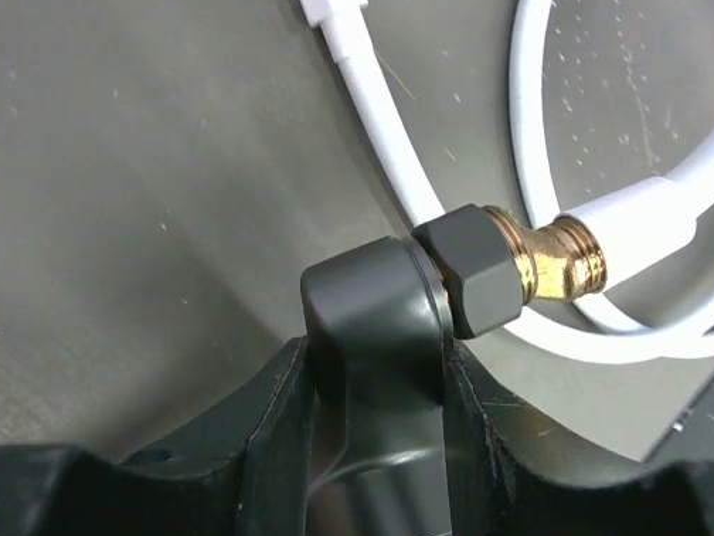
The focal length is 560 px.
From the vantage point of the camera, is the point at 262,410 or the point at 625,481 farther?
the point at 262,410

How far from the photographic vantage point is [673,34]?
0.292m

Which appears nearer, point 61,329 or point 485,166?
point 61,329

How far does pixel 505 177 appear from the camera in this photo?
0.838ft

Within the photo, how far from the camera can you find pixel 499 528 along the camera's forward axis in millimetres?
71

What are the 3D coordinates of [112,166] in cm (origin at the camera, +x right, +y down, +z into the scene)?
(-8.1, -3.4, 18.6)

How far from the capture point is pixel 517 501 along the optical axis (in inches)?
2.42

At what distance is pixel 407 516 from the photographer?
0.131 meters

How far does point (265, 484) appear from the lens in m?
0.082

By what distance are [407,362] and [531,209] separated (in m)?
0.157

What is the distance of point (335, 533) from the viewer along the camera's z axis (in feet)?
0.439

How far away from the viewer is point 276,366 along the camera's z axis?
12.3 centimetres

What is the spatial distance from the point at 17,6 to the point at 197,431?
15.4 centimetres

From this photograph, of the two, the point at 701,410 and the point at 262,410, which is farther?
the point at 701,410

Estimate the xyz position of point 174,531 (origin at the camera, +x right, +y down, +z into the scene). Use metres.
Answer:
(-0.017, 0.024, 0.051)

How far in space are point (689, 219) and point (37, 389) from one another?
7.96 inches

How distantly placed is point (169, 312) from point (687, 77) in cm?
29.7
